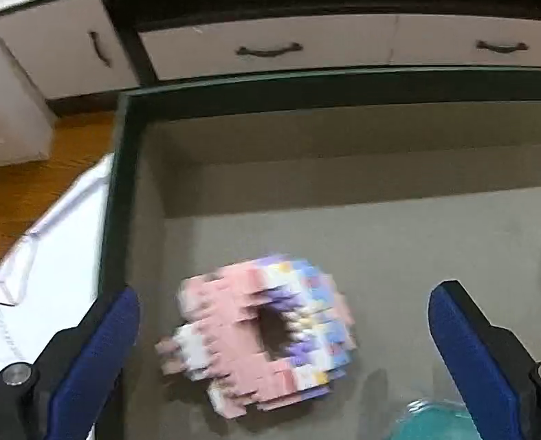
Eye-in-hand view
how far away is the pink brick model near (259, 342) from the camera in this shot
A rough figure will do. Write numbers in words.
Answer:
five inches
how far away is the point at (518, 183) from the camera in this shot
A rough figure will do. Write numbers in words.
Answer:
seven inches
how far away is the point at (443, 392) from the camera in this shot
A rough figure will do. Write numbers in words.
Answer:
six inches
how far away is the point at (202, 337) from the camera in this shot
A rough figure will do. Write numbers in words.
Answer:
five inches
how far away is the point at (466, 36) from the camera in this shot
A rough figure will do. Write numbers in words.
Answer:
thirty-four inches
